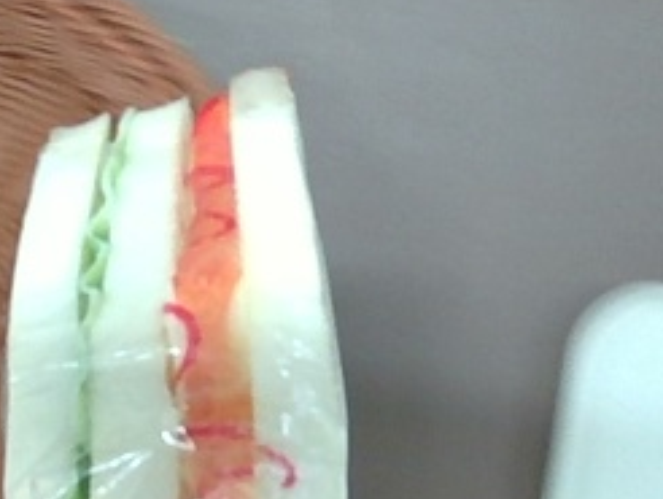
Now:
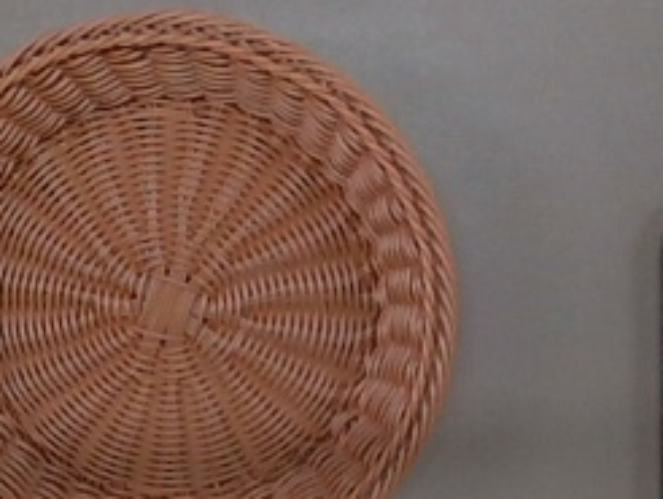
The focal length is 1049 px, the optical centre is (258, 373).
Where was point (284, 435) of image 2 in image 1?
hidden
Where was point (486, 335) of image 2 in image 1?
hidden
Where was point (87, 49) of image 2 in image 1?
out of view
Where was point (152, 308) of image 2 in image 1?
out of view
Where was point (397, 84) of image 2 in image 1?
hidden
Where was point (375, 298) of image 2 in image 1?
hidden
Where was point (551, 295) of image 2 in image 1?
[423, 378]
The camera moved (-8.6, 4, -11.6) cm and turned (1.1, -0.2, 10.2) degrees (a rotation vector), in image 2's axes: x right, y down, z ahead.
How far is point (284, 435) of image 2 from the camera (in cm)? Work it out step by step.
Match in image 1: hidden, so can't triangulate
Depth ≈ 56.9 cm
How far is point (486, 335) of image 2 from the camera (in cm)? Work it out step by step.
Match in image 1: hidden, so can't triangulate
Depth ≈ 57.3 cm
